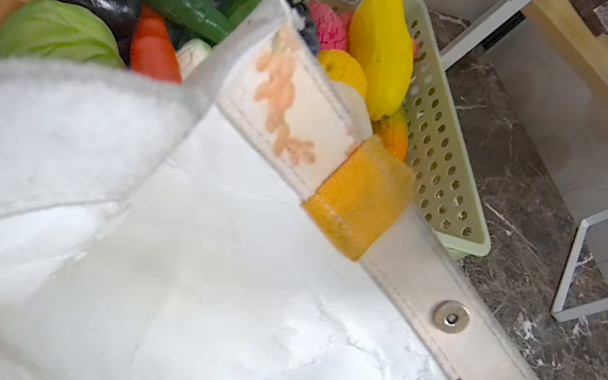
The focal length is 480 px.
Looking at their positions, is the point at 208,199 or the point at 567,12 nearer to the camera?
the point at 208,199

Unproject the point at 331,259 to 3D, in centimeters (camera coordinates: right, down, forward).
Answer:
(0.9, 2.7, 20.3)

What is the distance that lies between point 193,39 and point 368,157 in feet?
0.76

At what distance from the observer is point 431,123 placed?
20.64 inches

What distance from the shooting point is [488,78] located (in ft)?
2.67

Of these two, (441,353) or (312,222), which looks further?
(441,353)

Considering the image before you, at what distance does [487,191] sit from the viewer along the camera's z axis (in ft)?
2.18

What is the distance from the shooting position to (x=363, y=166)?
0.19 metres

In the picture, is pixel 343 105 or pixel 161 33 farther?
pixel 161 33

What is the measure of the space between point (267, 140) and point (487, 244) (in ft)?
1.04

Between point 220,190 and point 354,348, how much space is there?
10.4cm

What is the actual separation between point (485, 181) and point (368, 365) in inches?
18.92

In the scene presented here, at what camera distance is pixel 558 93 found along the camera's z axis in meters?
0.81

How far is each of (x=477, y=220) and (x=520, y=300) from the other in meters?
0.19

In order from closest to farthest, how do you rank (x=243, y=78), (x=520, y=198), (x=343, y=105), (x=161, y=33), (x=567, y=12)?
1. (x=243, y=78)
2. (x=343, y=105)
3. (x=161, y=33)
4. (x=567, y=12)
5. (x=520, y=198)

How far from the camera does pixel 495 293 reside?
574mm

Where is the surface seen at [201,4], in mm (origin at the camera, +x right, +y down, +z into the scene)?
(-77, -125, 360)

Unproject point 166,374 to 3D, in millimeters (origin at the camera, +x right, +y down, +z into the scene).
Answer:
(-71, 90, 232)

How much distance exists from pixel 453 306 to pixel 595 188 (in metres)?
0.63

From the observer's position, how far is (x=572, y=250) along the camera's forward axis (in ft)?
2.33

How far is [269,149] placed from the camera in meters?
0.17

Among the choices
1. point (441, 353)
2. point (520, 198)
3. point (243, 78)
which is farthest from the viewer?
point (520, 198)

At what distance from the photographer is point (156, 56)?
31.5 centimetres
